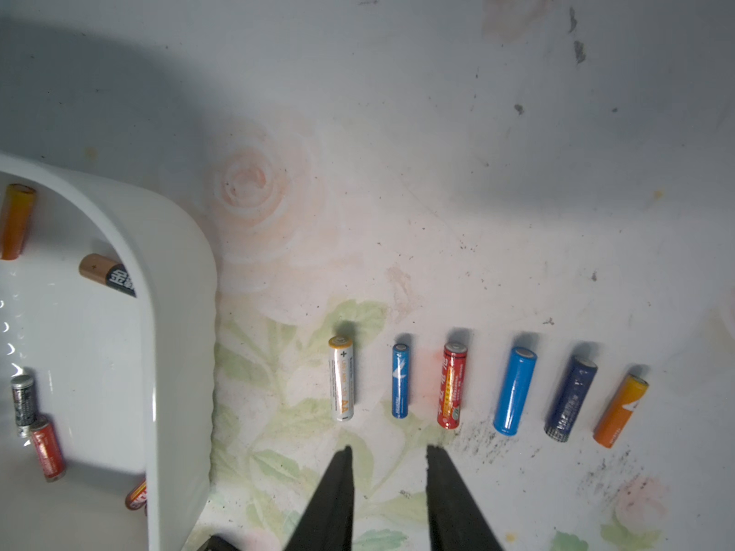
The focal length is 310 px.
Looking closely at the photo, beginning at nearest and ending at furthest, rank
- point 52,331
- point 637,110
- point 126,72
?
1. point 637,110
2. point 126,72
3. point 52,331

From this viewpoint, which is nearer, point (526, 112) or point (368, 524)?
point (526, 112)

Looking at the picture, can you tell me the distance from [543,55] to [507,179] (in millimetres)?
53

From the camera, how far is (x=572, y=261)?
6.41 inches

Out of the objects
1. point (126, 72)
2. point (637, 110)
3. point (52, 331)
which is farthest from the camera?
point (52, 331)

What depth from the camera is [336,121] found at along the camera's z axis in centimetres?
16.1

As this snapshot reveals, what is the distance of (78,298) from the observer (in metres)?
0.202

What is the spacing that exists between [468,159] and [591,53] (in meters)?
0.067

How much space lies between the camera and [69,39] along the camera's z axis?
169mm

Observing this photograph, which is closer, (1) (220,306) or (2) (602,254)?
(2) (602,254)

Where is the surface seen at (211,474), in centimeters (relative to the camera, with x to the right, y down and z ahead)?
(-11.3, 13.5, 22.7)

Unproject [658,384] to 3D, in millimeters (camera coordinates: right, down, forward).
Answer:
(171, 60, 173)

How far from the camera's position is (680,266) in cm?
15.6

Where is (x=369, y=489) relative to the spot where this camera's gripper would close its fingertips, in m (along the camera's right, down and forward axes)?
(-0.003, 0.088, 0.121)

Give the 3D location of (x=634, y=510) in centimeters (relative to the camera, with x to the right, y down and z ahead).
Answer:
(17.9, 14.7, 19.5)

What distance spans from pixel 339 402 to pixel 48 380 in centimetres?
20.5

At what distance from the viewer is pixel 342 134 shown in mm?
162

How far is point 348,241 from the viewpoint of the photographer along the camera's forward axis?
175 millimetres

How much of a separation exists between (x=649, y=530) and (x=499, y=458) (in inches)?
4.57

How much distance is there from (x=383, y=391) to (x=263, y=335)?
0.082 m

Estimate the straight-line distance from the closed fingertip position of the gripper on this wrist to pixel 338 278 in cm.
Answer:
10.3

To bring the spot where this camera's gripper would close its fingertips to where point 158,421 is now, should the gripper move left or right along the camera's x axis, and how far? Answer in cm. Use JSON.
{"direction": "left", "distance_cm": 9.6}

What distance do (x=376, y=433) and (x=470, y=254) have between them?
12.4 cm

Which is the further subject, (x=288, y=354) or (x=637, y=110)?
(x=288, y=354)

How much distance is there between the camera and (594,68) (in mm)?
142

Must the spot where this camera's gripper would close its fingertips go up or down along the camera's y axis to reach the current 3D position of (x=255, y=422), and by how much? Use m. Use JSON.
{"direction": "down", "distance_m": 0.041}

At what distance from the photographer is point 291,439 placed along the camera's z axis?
0.696ft
